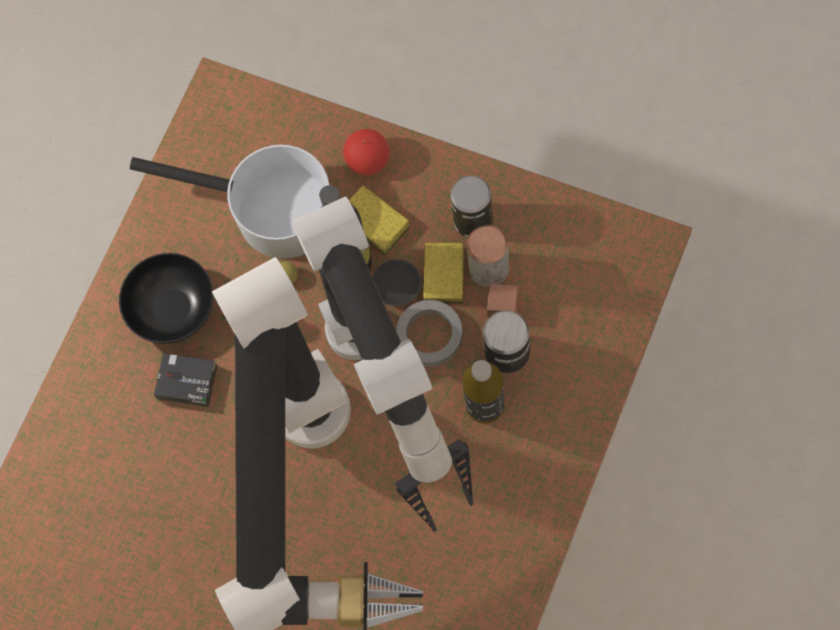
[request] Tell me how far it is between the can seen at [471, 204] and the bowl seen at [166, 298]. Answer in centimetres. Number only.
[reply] 54
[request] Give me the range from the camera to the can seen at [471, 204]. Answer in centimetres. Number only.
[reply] 288
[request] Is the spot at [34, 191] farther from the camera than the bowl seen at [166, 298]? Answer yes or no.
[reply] yes
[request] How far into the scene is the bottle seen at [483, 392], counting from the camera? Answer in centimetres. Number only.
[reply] 275
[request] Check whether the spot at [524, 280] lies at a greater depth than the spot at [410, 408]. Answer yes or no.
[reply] yes
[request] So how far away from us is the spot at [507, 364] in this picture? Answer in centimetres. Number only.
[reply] 286
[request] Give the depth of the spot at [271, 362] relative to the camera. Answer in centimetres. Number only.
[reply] 256
